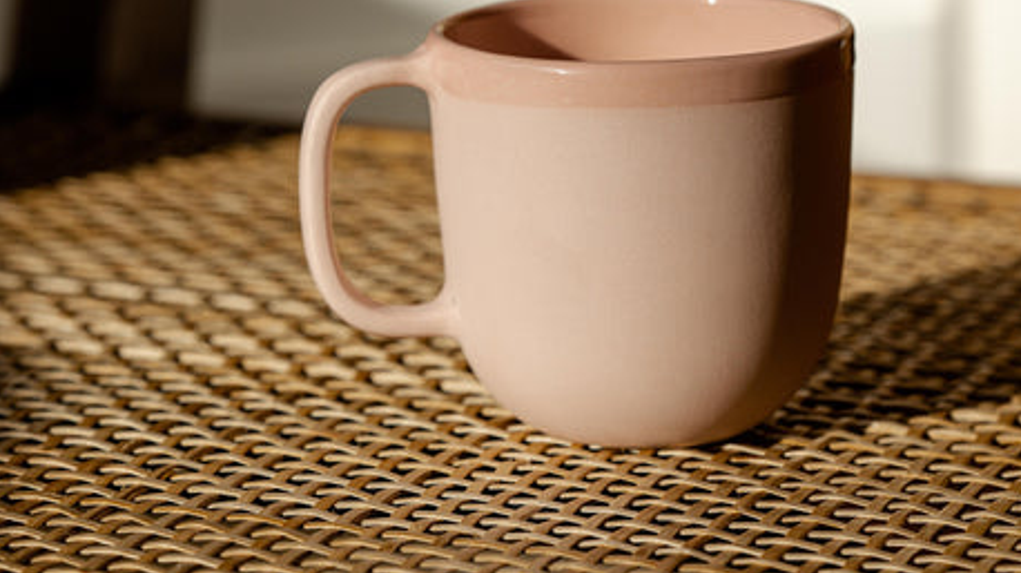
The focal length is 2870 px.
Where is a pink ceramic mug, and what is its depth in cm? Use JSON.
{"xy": [623, 206], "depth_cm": 58.3}
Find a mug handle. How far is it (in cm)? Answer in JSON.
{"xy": [322, 204], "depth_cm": 62.2}
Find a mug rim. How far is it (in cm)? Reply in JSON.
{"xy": [643, 72], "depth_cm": 57.7}
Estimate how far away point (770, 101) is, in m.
0.59
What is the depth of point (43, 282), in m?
0.72
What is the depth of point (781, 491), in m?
0.59
